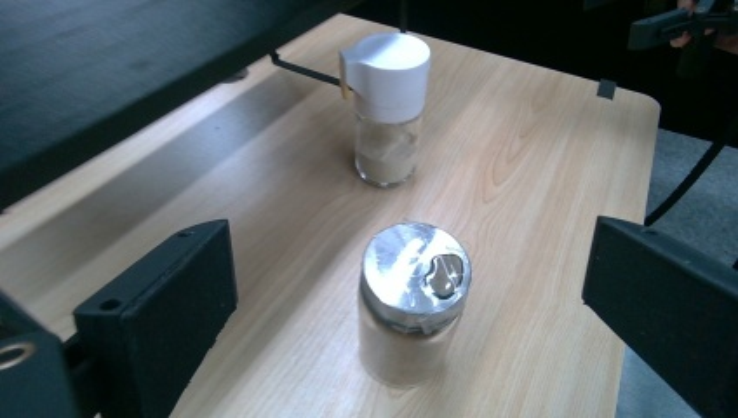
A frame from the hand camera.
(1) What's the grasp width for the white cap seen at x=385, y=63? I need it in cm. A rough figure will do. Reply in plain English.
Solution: Approximately 9 centimeters.
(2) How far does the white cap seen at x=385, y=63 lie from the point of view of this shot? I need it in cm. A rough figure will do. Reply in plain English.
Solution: The white cap seen at x=385, y=63 sits about 37 centimeters away.
